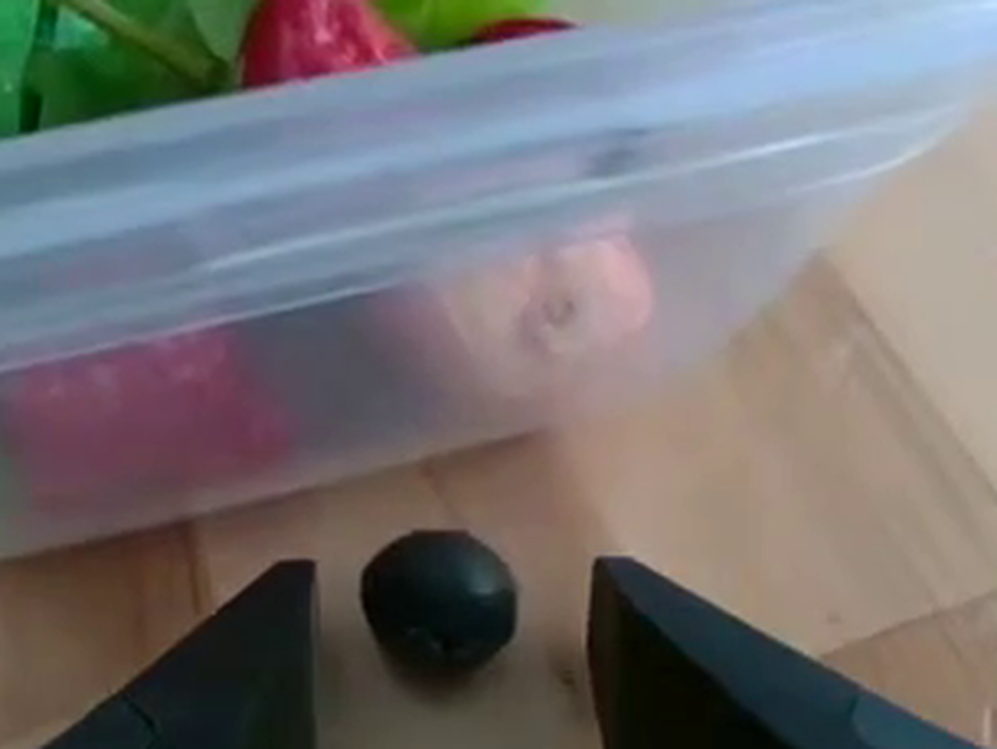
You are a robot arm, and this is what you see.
the small dark berry at pixel [439, 606] physical width = 0.6 inches
sensor-to-small dark berry at pixel [439, 606] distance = 4.1 inches
the tupperware at pixel [675, 73] z distance from camera = 2.7 inches
